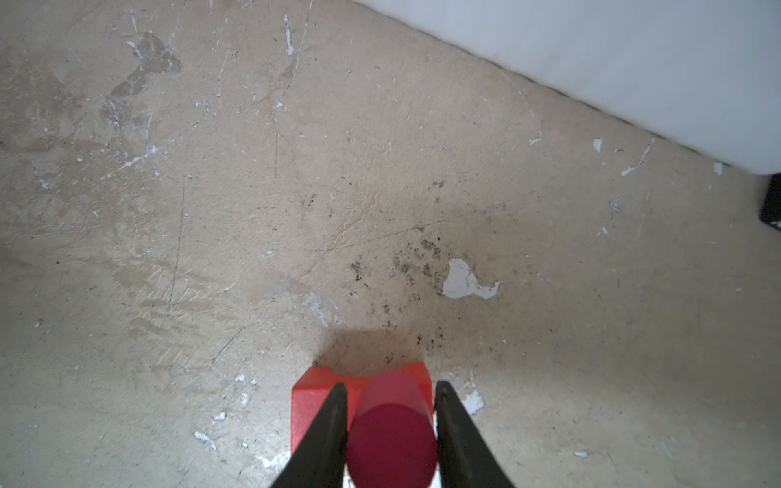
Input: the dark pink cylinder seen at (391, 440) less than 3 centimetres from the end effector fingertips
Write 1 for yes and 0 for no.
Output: 1
